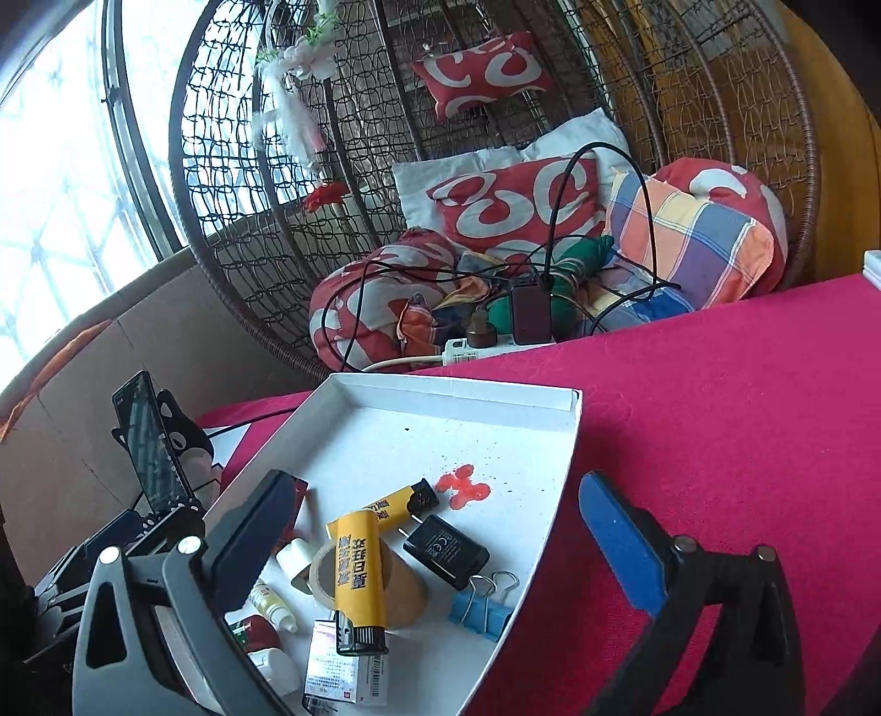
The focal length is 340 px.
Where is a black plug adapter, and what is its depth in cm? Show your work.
Location: (530, 292)
Edge pixels: (510, 310), (550, 309)
Size in the image = sqrt((550 - 510)^2 + (310 - 309)^2) = 40 px
True size ≈ 4.1 cm
Distance from the camera = focal length * true size / size in the image = 340 * 4.1 / 40 = 34.8 cm
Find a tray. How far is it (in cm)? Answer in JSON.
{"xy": [362, 438], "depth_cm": 30.4}
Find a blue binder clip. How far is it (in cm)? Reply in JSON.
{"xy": [484, 615], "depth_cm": 13.8}
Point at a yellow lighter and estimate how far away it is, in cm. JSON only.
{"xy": [359, 600], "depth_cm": 12.1}
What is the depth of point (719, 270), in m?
0.261
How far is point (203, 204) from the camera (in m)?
0.392
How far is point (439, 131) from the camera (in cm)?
72.5
